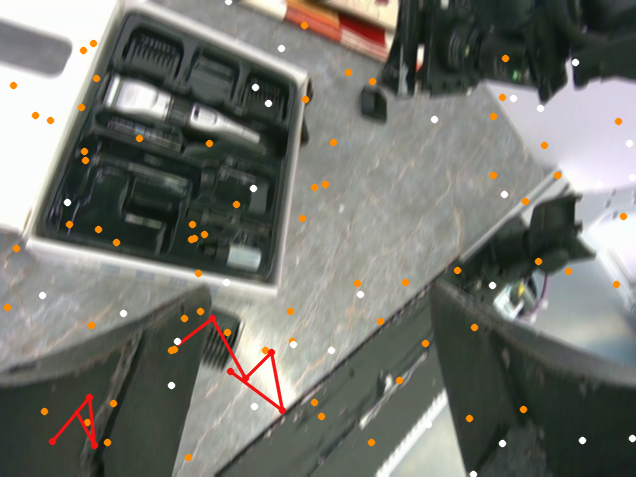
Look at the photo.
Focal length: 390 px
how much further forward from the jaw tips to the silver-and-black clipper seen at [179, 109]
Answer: about 0.27 m
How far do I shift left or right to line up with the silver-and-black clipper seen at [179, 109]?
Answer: left: 0.14 m
